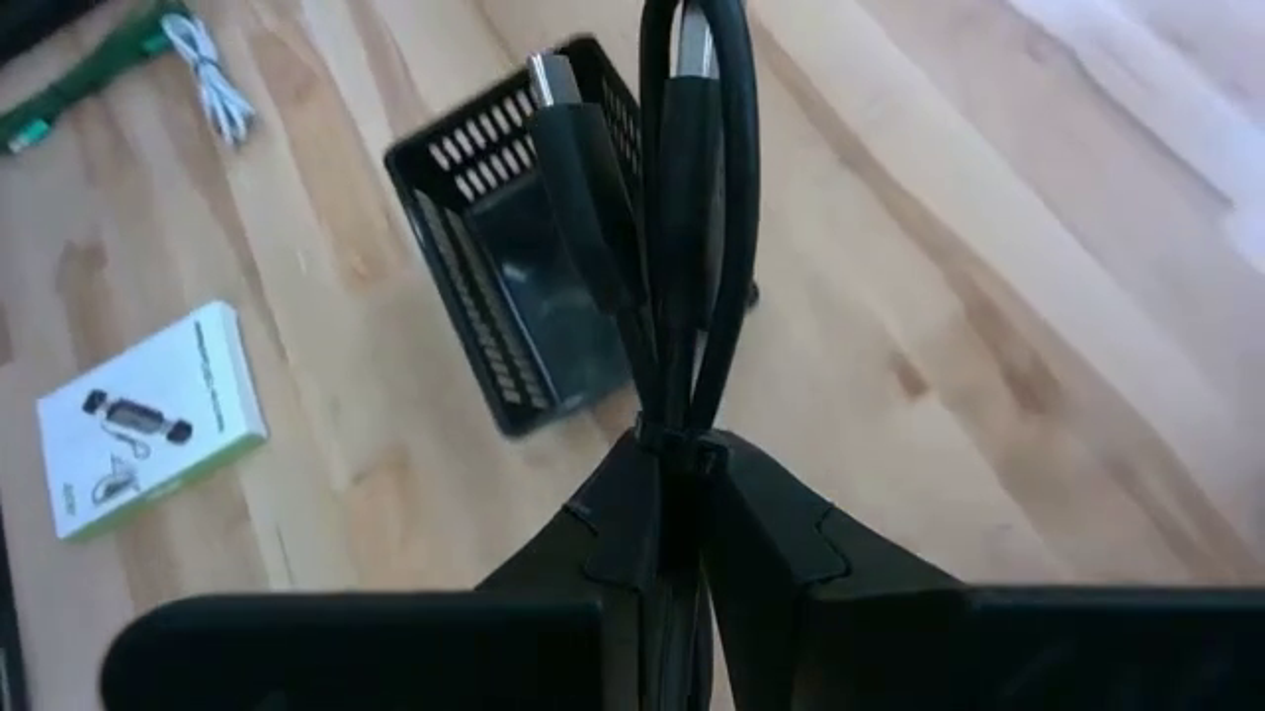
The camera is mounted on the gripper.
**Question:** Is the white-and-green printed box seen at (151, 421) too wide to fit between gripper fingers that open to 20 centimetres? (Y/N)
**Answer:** N.

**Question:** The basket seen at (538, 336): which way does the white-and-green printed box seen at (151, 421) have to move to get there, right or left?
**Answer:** right

